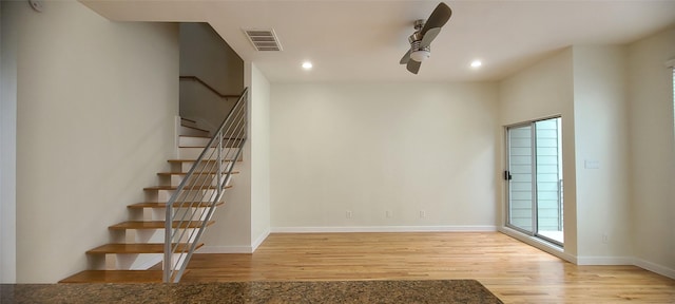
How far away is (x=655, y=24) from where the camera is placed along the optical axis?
309 cm

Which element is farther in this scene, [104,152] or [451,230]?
[451,230]

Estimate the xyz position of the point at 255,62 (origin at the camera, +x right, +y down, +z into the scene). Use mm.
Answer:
(-1177, -1284, 4258)

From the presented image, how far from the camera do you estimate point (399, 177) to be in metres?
5.33

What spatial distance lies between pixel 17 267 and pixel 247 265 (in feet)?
6.50

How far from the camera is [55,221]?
7.96 ft

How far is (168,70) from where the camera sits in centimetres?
401

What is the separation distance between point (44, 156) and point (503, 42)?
4.66 metres

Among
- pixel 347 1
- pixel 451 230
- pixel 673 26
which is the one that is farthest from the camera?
pixel 451 230

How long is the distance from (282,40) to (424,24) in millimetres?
1603

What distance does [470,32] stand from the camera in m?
3.22

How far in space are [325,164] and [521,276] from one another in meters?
3.25

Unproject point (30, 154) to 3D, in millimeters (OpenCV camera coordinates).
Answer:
(-2326, 20, 2236)

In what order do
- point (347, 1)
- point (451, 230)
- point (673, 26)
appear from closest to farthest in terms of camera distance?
1. point (347, 1)
2. point (673, 26)
3. point (451, 230)

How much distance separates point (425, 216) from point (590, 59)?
323 cm

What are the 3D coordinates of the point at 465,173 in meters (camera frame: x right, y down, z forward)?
(2.31, 0.39, 5.34)

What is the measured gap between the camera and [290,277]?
3223 mm

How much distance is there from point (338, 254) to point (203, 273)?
1.65m

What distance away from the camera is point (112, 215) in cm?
303

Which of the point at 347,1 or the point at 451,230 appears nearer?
the point at 347,1

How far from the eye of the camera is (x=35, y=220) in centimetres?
228

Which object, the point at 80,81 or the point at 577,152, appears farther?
the point at 577,152

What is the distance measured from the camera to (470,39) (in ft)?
11.2
